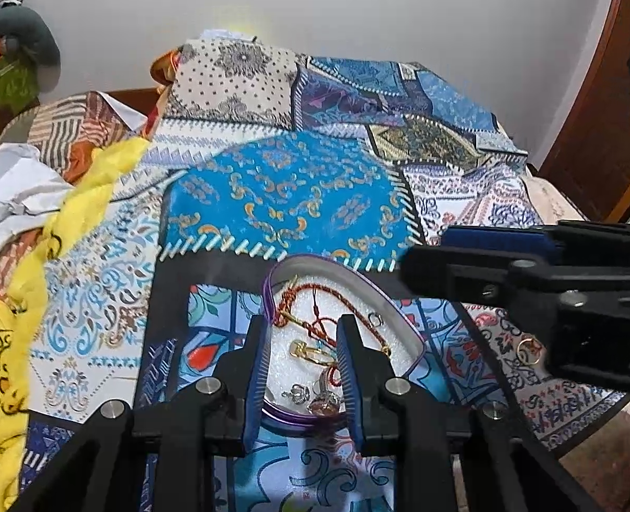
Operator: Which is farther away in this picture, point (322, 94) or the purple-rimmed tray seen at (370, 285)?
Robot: My answer is point (322, 94).
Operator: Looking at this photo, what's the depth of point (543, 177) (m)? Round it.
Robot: The depth is 1.85 metres.
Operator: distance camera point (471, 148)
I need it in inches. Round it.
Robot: I'd estimate 20 inches.
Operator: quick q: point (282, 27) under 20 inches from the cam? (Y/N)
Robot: N
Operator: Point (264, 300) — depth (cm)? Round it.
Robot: Depth: 17 centimetres.
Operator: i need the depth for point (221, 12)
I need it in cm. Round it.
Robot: Looks like 102 centimetres.
